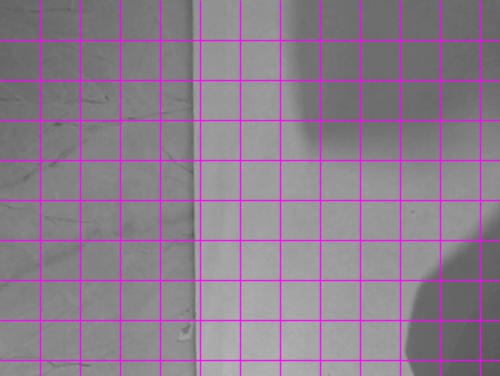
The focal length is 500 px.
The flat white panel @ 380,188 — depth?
approx. 9.9 centimetres

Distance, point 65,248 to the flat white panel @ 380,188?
approx. 10.6 centimetres

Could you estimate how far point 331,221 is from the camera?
approx. 11.4 centimetres

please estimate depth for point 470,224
approx. 8.1 centimetres

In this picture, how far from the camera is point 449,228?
approx. 8.5 centimetres

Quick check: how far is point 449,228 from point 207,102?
approx. 10.0 centimetres

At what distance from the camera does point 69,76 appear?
approx. 15.3 centimetres

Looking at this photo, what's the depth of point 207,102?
approx. 16.6 centimetres

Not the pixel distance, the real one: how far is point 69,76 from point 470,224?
approx. 12.1 centimetres

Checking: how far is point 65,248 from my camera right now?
approx. 16.0 centimetres

